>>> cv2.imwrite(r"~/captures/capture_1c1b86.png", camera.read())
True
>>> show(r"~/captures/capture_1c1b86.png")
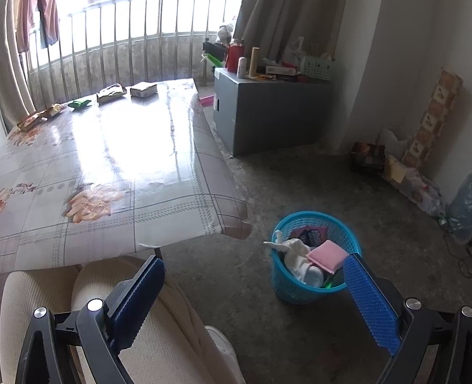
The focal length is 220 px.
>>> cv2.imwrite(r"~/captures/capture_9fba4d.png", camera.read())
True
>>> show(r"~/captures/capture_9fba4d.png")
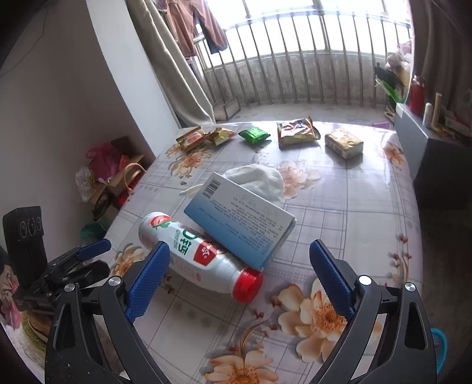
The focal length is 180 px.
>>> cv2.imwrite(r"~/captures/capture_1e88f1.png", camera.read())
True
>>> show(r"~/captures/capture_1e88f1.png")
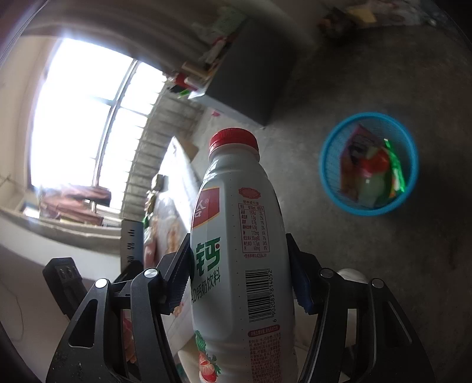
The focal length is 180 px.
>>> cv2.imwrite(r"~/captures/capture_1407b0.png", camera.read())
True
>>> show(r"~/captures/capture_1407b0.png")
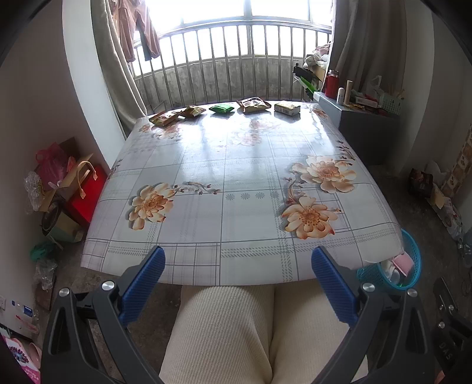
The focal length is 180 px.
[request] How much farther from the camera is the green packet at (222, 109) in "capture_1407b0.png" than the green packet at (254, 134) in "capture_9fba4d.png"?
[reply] 12.2 cm
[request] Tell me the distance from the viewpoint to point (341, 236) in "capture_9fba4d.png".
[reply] about 21.5 cm
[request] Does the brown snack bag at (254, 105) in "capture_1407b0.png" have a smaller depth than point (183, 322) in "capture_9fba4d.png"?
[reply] nope
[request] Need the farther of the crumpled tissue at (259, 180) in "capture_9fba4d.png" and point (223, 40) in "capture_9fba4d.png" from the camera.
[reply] point (223, 40) in "capture_9fba4d.png"
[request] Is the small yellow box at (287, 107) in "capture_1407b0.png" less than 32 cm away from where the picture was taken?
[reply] nope
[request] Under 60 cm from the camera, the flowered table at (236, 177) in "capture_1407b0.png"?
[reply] yep
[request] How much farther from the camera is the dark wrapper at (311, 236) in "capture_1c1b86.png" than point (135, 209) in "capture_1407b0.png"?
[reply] 33.2 cm
